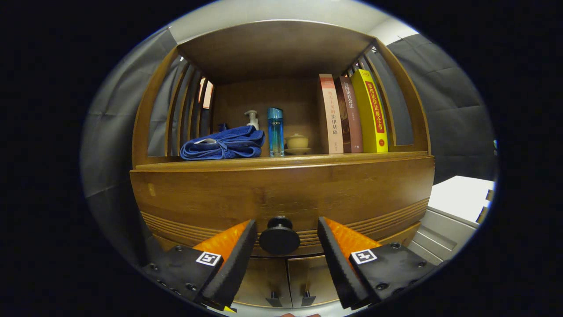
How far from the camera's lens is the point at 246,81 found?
50.7 centimetres

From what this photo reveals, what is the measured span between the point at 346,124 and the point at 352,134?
0.036 m

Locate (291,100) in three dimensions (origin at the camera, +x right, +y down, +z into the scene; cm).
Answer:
(2.3, -29.3, 52.6)

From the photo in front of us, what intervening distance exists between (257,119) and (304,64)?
322 millimetres

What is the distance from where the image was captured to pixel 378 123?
0.977 feet

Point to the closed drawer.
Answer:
[281,193]

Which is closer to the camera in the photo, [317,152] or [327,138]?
[327,138]

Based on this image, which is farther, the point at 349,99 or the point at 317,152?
the point at 317,152

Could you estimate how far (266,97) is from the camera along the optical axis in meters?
0.521

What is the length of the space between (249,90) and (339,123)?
405 mm

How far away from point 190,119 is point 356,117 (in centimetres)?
50.9

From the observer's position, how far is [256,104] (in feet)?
1.715

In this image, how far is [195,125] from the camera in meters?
0.405

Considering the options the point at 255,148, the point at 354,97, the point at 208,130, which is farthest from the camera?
the point at 208,130

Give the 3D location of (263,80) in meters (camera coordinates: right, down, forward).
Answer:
(-0.094, -0.407, 0.510)

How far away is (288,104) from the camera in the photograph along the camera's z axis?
0.528 metres

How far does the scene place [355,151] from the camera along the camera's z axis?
0.376 metres

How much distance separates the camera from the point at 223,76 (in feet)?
1.503
